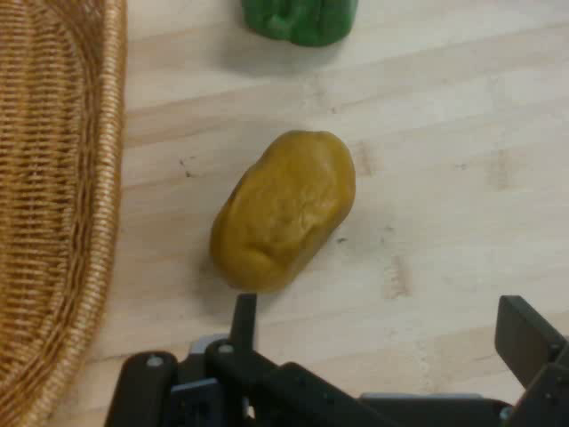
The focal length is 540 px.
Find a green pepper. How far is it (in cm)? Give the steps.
Position in the image: (307, 22)
Endpoints: (247, 23), (352, 23)
Apparent size = 352 - 247 = 105 px
True size ≈ 6.3 cm
Depth = focal length · true size / apparent size = 540 · 6.3 / 105 = 32.4 cm
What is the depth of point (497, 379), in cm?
28.5
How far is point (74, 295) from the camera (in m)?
0.296
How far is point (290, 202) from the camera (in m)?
0.258
